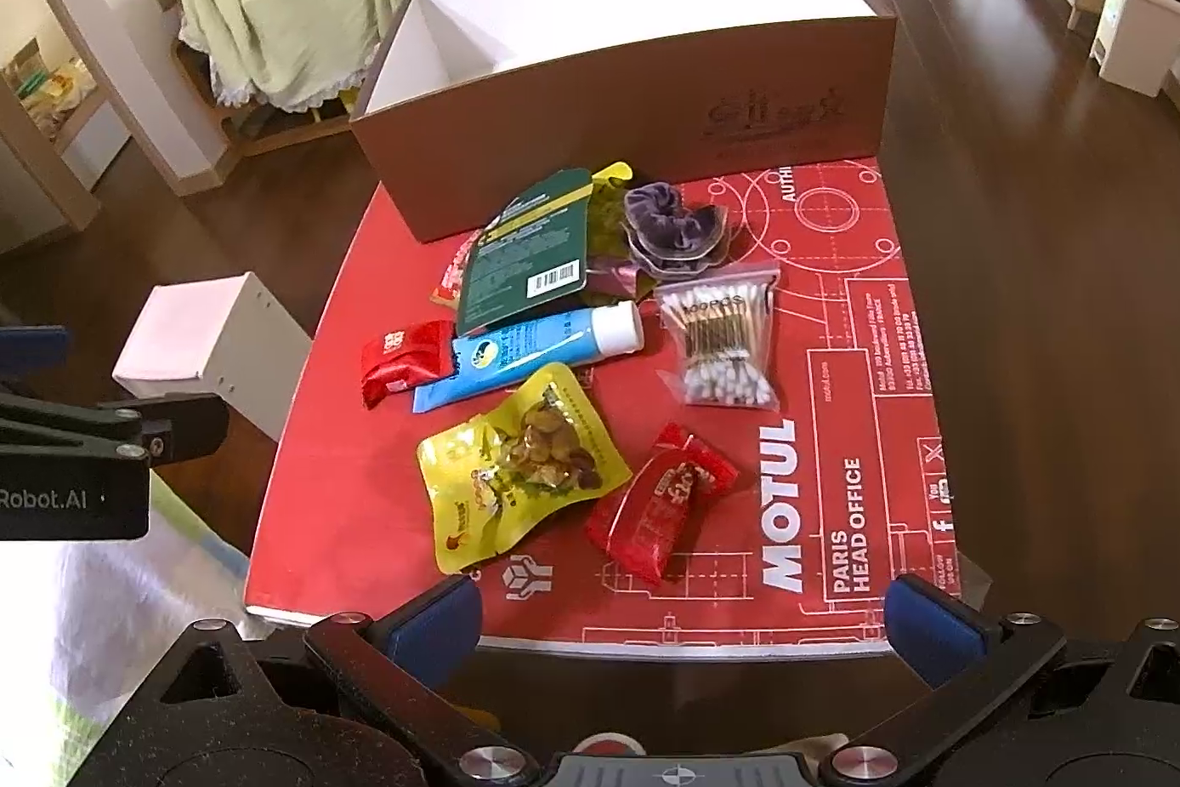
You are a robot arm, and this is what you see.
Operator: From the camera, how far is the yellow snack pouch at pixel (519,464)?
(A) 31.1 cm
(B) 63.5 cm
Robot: (A)
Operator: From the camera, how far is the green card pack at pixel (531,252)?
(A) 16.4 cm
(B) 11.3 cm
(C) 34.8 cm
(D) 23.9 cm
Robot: (C)
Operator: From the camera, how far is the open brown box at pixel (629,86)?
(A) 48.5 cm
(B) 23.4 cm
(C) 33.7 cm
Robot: (C)
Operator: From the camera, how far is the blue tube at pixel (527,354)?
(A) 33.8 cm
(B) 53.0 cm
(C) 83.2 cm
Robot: (A)
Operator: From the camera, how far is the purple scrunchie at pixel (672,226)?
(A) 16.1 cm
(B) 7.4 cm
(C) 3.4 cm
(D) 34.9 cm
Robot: (D)
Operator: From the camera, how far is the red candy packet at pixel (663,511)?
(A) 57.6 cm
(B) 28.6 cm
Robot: (B)
